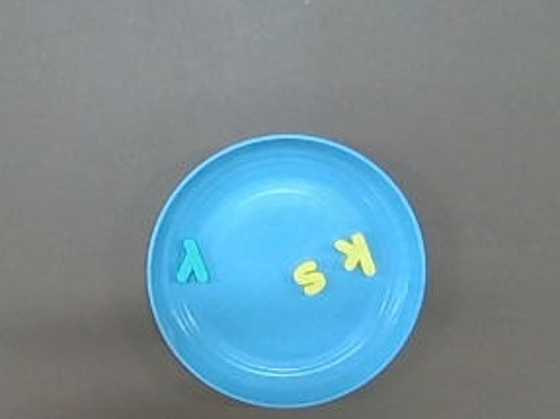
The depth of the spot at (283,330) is 0.558 meters.
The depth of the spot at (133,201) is 0.548 meters.
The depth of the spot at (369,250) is 0.557 meters.
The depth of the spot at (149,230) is 0.551 meters.
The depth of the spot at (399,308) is 0.554 meters.
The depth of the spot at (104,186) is 0.545 meters.
